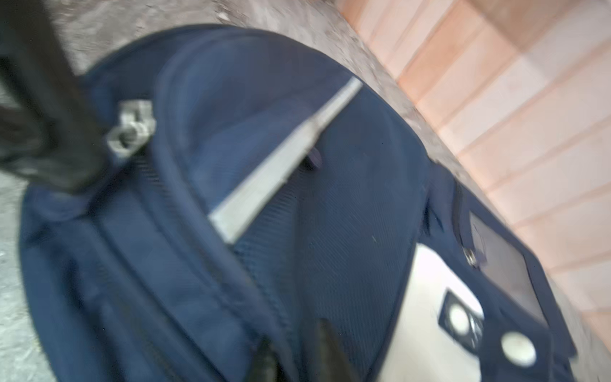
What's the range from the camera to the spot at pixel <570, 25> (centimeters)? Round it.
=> 34
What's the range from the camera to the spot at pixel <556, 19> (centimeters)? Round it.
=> 35
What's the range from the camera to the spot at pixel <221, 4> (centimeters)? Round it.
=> 43
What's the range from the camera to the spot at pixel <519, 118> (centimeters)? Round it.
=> 40
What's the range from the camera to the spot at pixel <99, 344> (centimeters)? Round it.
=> 9
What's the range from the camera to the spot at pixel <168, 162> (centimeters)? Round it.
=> 8
